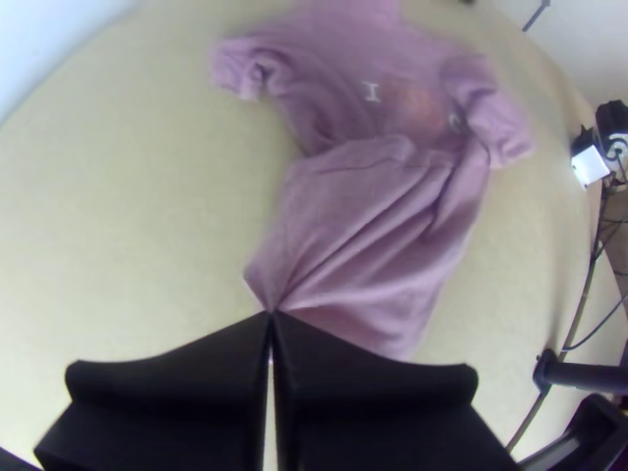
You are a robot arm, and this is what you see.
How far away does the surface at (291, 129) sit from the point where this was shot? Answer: 11 inches
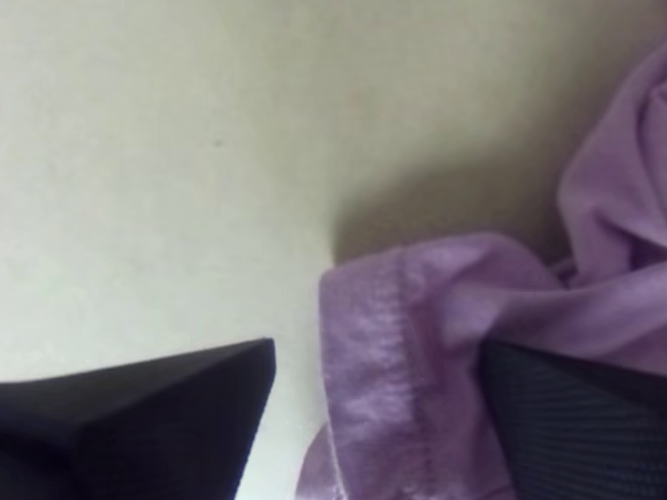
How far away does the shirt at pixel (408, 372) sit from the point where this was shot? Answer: 4 inches
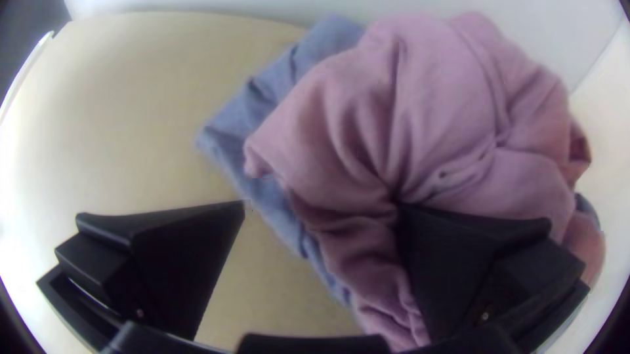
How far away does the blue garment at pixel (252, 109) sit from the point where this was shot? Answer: 5 inches
